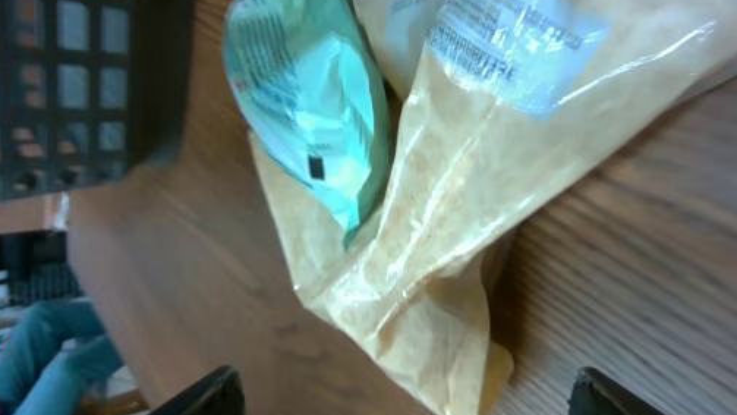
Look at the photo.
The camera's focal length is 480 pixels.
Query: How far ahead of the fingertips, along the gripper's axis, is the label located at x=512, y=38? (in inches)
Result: 2.4 inches
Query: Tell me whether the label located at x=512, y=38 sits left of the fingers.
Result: no
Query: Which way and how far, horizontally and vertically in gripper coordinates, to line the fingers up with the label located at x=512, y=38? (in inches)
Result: right 1.1 inches, up 2.4 inches
